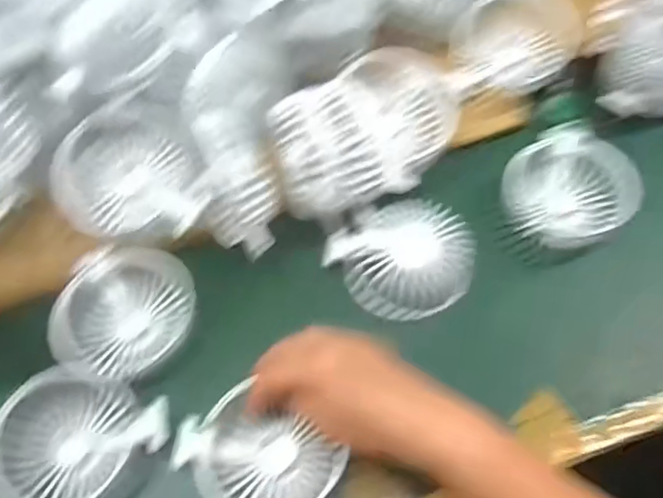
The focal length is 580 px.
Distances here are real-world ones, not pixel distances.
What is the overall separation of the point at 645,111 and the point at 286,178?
31.5 cm

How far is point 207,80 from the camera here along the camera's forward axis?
1.369 ft

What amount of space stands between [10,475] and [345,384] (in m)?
0.223

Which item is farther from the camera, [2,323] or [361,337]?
[2,323]

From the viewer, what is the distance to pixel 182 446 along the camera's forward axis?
35.9 cm

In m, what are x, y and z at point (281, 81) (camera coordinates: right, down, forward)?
(-0.040, -0.130, 0.464)

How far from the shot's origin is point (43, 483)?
1.183 feet

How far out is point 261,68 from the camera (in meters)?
0.445

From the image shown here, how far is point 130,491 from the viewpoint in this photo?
0.375m

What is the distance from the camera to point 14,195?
0.430m

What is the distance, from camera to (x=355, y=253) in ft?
1.375

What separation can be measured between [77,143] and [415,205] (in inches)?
9.84

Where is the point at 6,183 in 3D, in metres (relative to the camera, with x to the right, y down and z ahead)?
(-0.235, -0.046, 0.426)

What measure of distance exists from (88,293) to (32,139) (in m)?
0.117

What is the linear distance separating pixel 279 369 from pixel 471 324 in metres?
0.335

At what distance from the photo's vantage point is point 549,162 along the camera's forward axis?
471mm

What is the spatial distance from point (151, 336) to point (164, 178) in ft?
0.379

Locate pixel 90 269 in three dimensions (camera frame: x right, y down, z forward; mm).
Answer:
(-172, 16, 415)

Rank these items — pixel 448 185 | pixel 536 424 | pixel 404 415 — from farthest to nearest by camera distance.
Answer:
pixel 448 185
pixel 536 424
pixel 404 415

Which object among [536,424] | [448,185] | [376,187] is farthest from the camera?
[448,185]

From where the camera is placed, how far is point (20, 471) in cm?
36.2

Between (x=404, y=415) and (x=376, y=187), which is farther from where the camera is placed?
(x=376, y=187)
